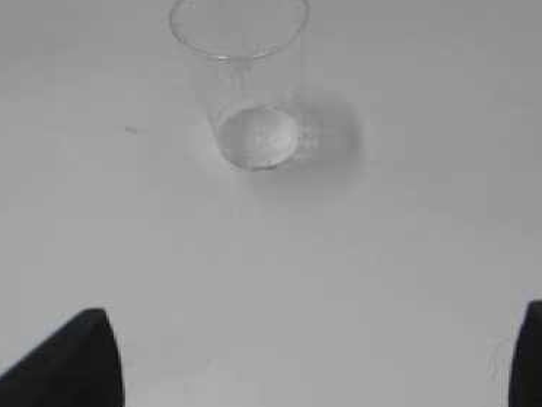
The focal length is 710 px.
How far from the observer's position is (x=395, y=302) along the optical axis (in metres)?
0.36

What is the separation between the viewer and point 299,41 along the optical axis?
366 millimetres

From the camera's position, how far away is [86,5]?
0.54 meters

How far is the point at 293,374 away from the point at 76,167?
0.631 ft

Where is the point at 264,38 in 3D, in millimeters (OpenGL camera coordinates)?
(-4, 96, -421)

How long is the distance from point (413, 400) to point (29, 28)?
0.38 metres

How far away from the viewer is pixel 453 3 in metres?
0.50

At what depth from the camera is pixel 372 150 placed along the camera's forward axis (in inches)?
16.63

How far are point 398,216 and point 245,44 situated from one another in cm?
13.7

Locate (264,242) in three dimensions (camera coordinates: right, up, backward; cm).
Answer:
(-0.4, -2.1, -39.0)

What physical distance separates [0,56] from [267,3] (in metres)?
0.22

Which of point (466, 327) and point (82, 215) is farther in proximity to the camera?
point (82, 215)

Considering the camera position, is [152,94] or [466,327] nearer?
[466,327]

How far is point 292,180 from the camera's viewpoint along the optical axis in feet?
1.36

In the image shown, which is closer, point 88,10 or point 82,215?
point 82,215

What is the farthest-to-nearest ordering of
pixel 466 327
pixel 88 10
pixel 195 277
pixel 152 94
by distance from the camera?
pixel 88 10 > pixel 152 94 > pixel 195 277 > pixel 466 327

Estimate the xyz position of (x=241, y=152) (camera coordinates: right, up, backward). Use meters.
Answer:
(-0.017, 0.029, -0.414)

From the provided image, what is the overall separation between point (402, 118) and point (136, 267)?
0.597ft

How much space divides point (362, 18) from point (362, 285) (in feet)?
0.72

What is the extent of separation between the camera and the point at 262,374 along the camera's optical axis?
0.34 meters

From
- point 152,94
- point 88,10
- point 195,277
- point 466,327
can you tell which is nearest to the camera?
point 466,327

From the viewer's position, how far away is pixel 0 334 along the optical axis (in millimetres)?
374

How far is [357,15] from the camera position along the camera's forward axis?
50.3cm
